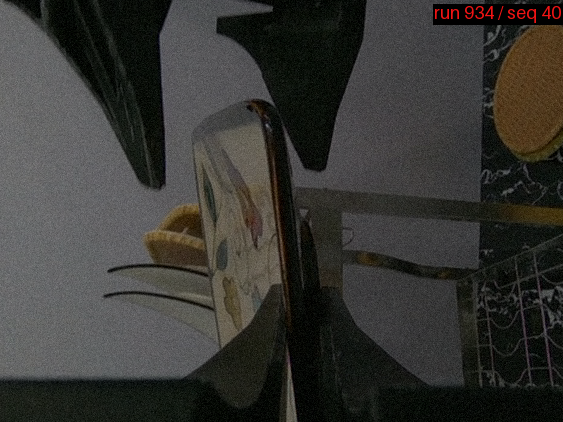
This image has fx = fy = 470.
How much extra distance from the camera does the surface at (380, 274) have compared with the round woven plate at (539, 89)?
About 14.3 centimetres
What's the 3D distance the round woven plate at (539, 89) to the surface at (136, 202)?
About 61.7 centimetres
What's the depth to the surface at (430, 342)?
About 78.0 centimetres
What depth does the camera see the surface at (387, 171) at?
About 80.2 centimetres
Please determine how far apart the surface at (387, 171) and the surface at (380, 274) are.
About 17.8 centimetres
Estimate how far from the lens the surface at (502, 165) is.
About 75.5 centimetres
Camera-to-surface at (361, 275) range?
About 77.5 centimetres
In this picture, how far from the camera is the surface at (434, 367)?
About 77.6 centimetres
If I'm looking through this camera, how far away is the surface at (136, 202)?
About 74.7 centimetres
